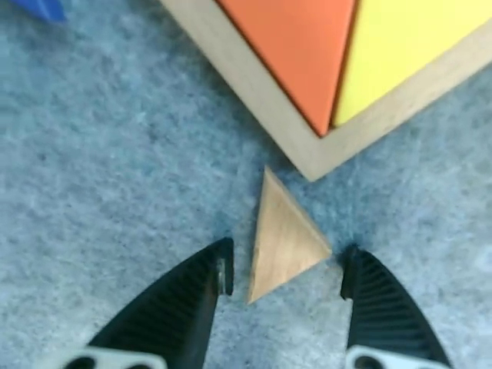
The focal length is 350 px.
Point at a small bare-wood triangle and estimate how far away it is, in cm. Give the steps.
Position in the image: (284, 234)
Opposite edges: (255, 234), (327, 243)
Size in the image = √((327 - 255)² + (243 - 234)²) = 73 px
Real size ≈ 2.3 cm
Depth = focal length × real size / size in the image = 350 × 2.3 / 73 = 11.0 cm
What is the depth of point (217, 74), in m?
0.093
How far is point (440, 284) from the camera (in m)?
0.120
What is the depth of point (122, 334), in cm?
7.9
